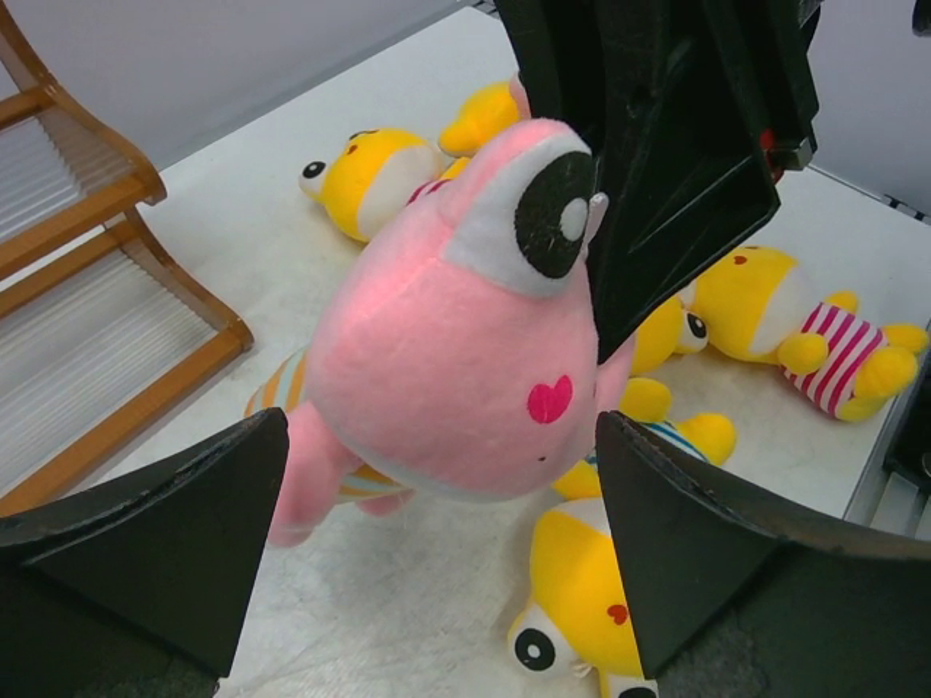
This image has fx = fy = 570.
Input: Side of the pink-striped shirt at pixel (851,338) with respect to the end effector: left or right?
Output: Relative to the end effector, the pink-striped shirt at pixel (851,338) falls on the right.
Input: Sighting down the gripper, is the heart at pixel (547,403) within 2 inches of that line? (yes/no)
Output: Yes.
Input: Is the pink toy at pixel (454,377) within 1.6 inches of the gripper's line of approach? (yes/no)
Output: Yes.
